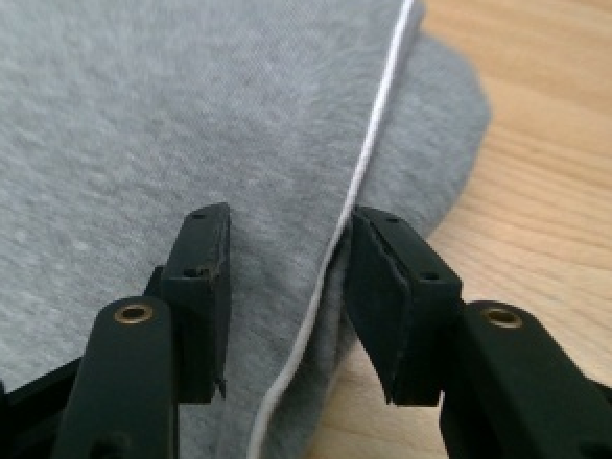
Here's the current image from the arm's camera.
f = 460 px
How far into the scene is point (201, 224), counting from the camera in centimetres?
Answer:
Approximately 9.4 cm.
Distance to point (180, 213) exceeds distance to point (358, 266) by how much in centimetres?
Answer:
Approximately 2.4 cm.
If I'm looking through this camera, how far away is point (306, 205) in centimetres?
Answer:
The camera is 12.1 cm from point (306, 205).
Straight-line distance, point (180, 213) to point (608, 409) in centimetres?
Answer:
Best guess: 9.8 cm.
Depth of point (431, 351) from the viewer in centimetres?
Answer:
It's roughly 7.7 cm from the lens.
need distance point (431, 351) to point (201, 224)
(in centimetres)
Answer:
About 5.0 cm apart.
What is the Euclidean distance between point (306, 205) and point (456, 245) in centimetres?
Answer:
4.8 cm or so.
